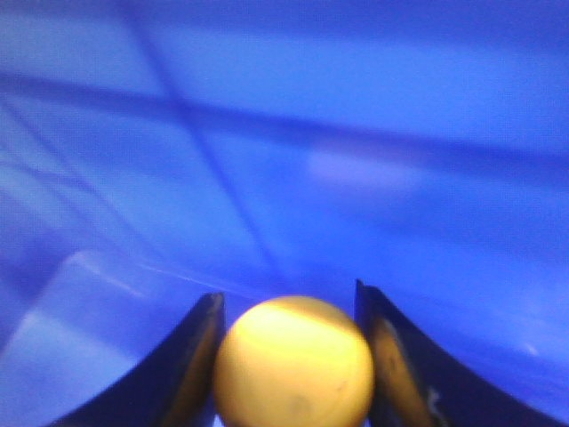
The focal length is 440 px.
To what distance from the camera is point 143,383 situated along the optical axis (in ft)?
0.242

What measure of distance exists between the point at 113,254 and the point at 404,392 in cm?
17.9

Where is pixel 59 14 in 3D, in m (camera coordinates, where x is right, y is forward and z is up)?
(-0.040, 0.079, 0.034)

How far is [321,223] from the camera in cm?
11.0

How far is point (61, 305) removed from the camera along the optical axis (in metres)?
0.216

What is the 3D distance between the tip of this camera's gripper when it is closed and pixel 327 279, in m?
0.029

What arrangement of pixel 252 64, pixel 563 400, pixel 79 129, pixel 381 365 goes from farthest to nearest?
1. pixel 563 400
2. pixel 79 129
3. pixel 381 365
4. pixel 252 64

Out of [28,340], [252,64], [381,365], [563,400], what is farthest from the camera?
[28,340]

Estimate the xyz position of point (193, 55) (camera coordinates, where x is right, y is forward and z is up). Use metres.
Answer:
(-0.015, 0.074, 0.025)

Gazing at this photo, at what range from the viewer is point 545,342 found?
0.122m

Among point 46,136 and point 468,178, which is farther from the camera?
point 46,136

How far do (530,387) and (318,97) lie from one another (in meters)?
0.143

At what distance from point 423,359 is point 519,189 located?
0.111ft

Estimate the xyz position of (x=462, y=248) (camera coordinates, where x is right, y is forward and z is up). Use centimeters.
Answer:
(3.9, 9.6, -1.0)

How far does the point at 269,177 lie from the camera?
0.099 m

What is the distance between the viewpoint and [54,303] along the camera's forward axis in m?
0.217

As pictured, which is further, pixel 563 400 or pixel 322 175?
pixel 563 400

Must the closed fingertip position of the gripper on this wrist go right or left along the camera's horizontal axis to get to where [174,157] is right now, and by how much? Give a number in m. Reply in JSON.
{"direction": "left", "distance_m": 0.029}

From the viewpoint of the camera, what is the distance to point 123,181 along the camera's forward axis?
0.135m

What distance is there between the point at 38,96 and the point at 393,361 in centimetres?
10.1

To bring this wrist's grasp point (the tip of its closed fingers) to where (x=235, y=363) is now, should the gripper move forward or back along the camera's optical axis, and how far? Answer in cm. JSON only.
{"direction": "back", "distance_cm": 2.2}

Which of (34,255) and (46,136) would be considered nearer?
(46,136)

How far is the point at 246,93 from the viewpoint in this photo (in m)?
0.078

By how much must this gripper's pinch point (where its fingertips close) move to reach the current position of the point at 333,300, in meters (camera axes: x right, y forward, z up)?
(0.016, 0.041, -0.003)

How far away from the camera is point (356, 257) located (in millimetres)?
120

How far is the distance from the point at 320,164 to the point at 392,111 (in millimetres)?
22

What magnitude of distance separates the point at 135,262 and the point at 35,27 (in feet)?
0.489
